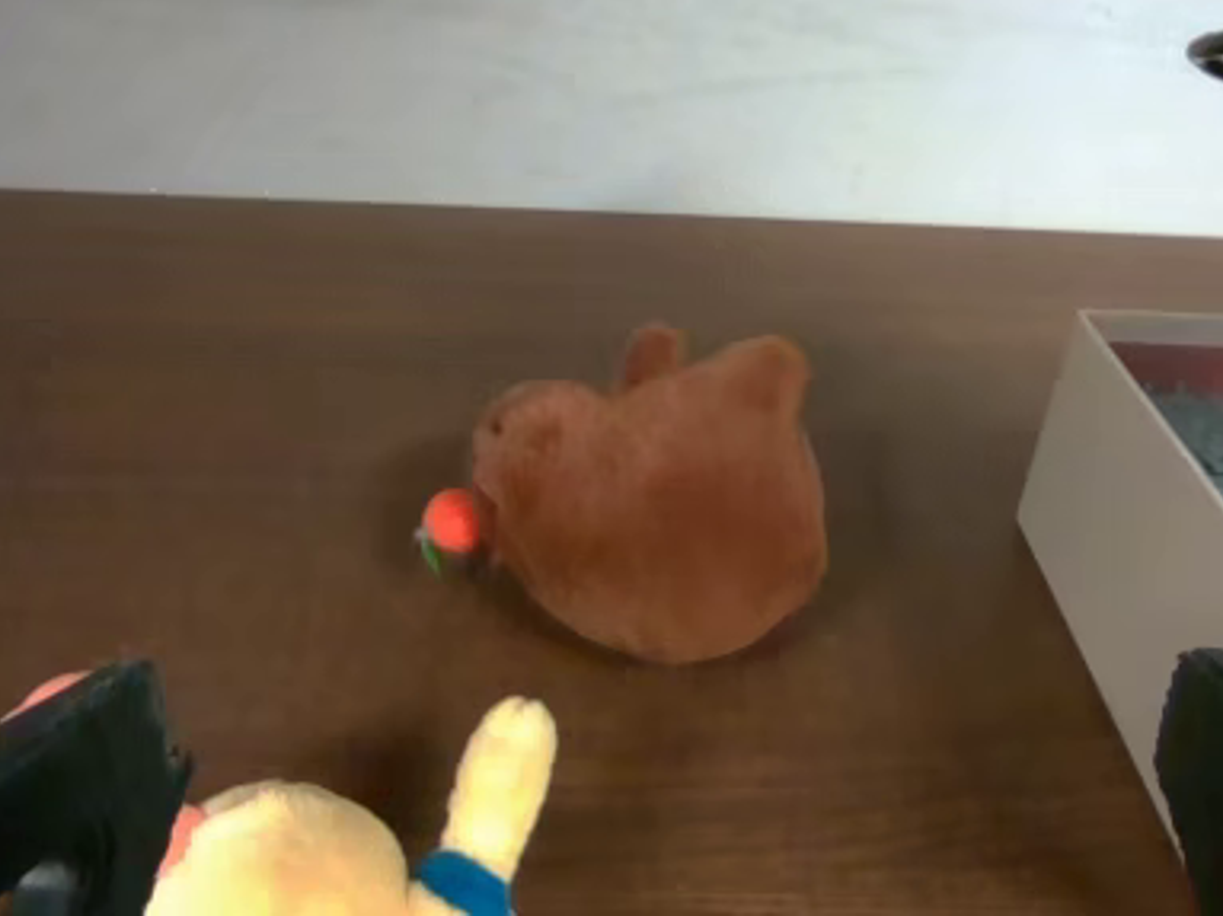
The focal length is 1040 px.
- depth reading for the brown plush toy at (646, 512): 29.7 centimeters
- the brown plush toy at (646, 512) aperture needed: 11.0 centimeters
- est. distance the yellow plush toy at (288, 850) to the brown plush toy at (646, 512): 12.9 centimeters
